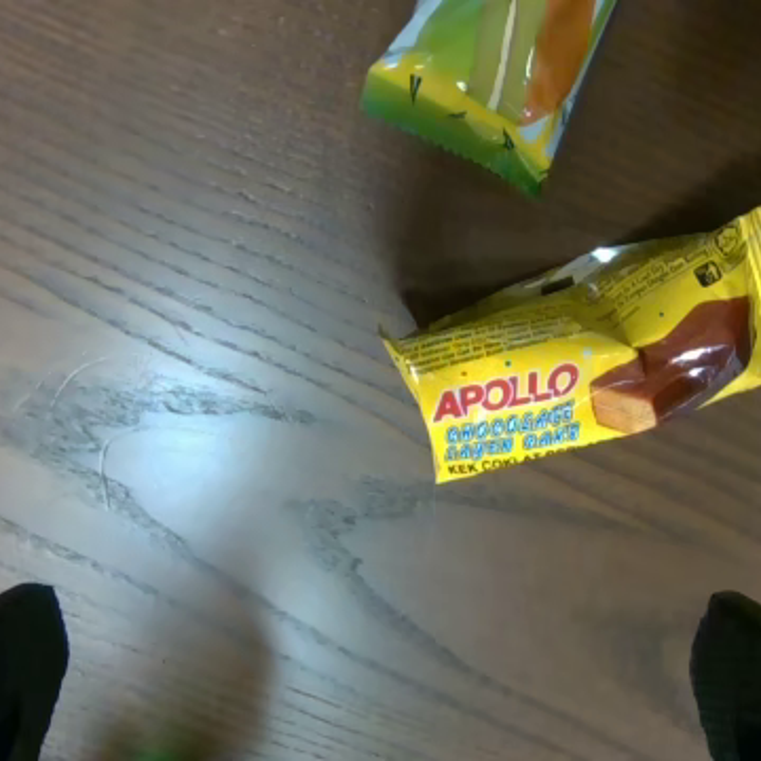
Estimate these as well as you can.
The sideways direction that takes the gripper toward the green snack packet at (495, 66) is right.
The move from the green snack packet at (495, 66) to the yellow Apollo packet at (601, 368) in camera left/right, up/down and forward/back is 3.1 cm to the right, 7.1 cm down and 1.9 cm forward.
